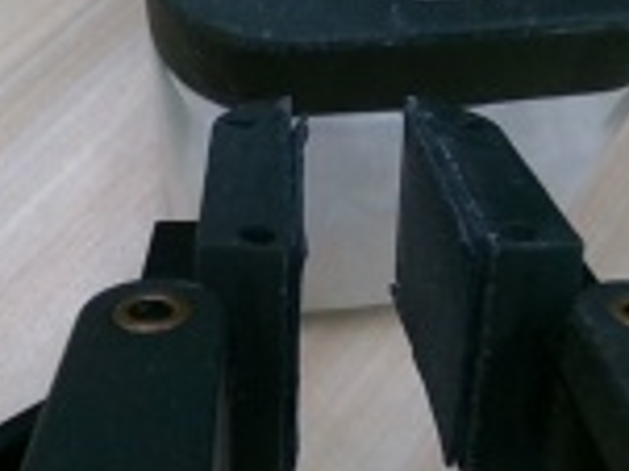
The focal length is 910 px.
Operator: What's nearer the camera in this picture, the spot at pixel [406, 464] or the spot at pixel [289, 122]? Return JSON.
Robot: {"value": "spot at pixel [289, 122]"}
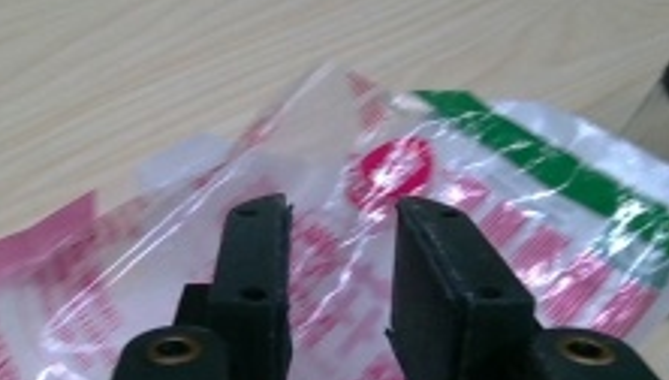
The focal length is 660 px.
Operator: What's nearer the camera in this picture, the spot at pixel [474, 67] or the spot at pixel [329, 281]? Return JSON.
Robot: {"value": "spot at pixel [329, 281]"}
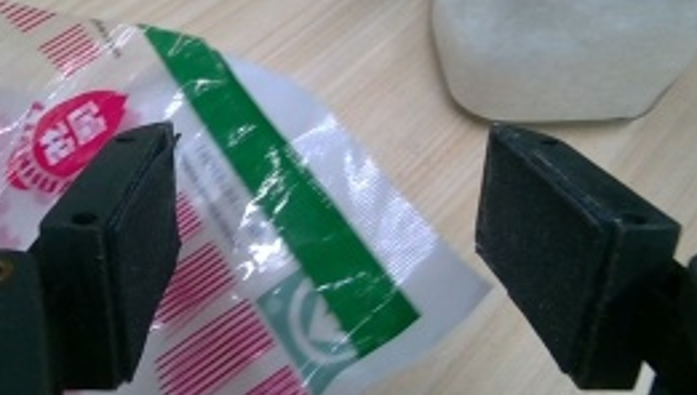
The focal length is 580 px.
Operator: What's nearer the camera in this picture, the spot at pixel [265, 116] or the spot at pixel [44, 268]? Return JSON.
Robot: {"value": "spot at pixel [44, 268]"}
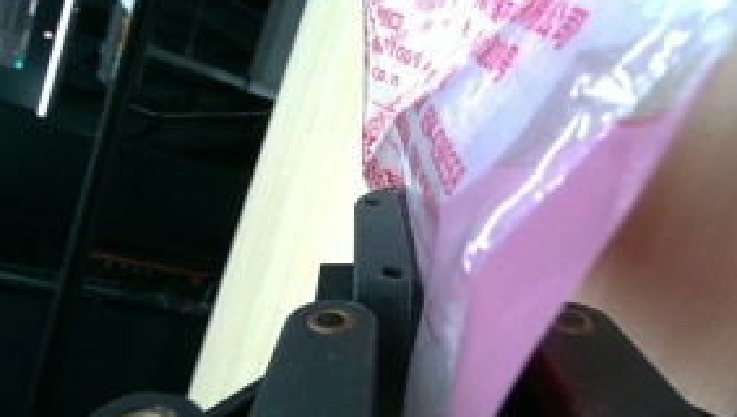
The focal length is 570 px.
Operator: What's nearer the camera in this picture, the spot at pixel [720, 345] or the spot at pixel [233, 131]? Return JSON.
Robot: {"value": "spot at pixel [720, 345]"}
